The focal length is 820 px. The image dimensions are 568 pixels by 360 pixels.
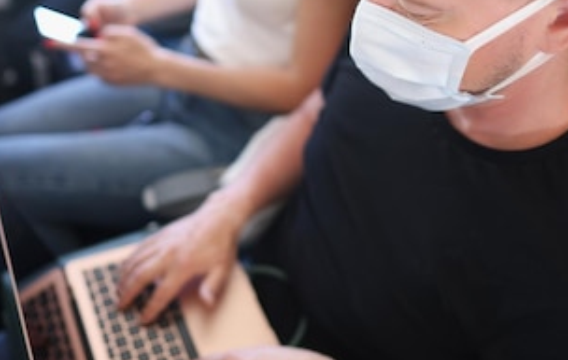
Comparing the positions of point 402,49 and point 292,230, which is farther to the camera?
point 292,230

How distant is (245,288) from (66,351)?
0.26 metres

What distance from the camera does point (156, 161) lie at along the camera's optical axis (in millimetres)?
1488

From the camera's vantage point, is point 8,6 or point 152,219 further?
point 8,6

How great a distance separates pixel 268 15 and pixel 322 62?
13 centimetres

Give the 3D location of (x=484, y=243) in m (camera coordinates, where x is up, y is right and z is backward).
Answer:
(-0.07, 0.23, -0.93)

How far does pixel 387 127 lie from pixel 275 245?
0.34 m

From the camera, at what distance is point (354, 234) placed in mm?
1099

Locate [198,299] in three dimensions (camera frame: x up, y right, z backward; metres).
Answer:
(-0.17, -0.12, -1.16)

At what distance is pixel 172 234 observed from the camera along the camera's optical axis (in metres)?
1.19

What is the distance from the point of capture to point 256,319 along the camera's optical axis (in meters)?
1.13

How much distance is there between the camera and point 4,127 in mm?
1597

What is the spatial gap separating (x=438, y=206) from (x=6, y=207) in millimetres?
790

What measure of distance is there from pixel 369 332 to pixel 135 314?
1.06 ft

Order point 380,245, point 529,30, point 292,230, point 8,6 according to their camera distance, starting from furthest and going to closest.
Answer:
point 8,6 → point 292,230 → point 380,245 → point 529,30

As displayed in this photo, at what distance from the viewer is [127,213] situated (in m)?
1.49

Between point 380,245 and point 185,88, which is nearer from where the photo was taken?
point 380,245

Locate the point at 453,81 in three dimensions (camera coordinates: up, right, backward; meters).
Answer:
(0.10, 0.18, -0.86)

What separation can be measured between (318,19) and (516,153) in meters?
0.46

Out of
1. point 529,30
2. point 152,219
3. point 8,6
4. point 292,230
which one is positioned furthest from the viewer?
point 8,6

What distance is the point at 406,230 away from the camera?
3.32 feet

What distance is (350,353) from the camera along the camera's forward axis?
1149 millimetres

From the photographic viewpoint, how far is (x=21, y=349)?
3.45ft
